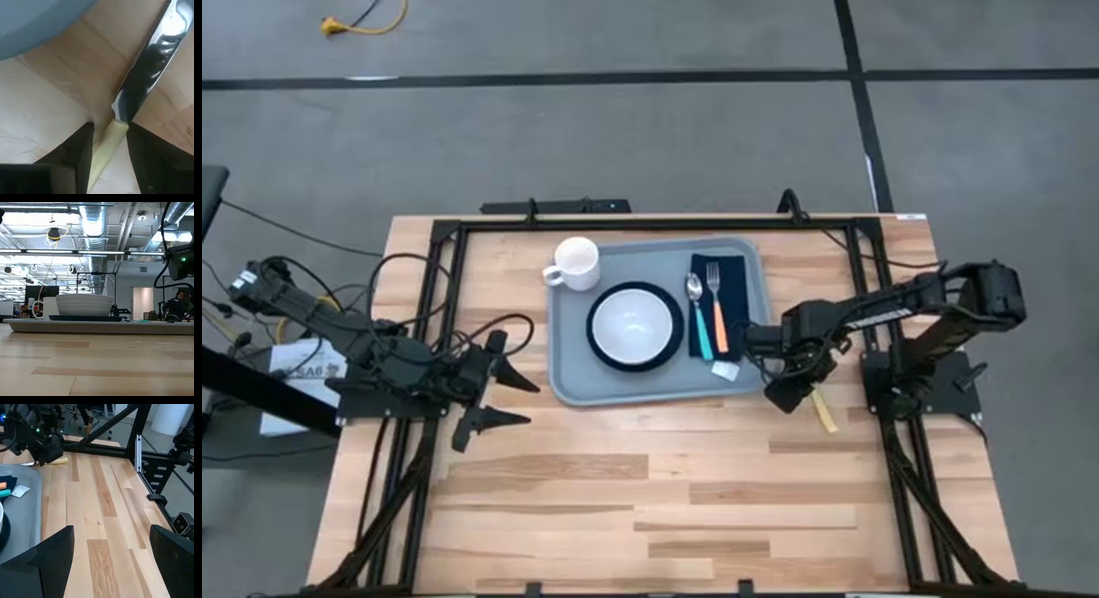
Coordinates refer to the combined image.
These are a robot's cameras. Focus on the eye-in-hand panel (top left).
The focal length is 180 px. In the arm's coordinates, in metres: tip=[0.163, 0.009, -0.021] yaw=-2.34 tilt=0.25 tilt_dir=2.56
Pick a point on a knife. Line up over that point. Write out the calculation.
Knife: pixel (151, 64)
Going straight down, the gripper lands at: (110, 128)
Offset right in the picture ≈ 0.016 m
Offset up in the picture ≈ 0.044 m
Picture right, in the arm's axes = (cos(yaw), sin(yaw)) = (cos(-2.34), sin(-2.34)) = (-0.696, -0.718)
Picture up, in the arm's axes = (-sin(yaw), cos(yaw)) = (0.718, -0.696)
Move = offset right * picture right + offset up * picture up = 0.016 * (-0.696, -0.718) + 0.044 * (0.718, -0.696) = (0.020, -0.042) m
Target = tip + move = (0.163, 0.009) + (0.020, -0.042) = (0.183, -0.033) m
Distance to move = sqrt(0.020^2 + (-0.042)^2) = 0.047 m
Lined up to begin with (within 0.02 m)? 0.047 >= 0.02, so no
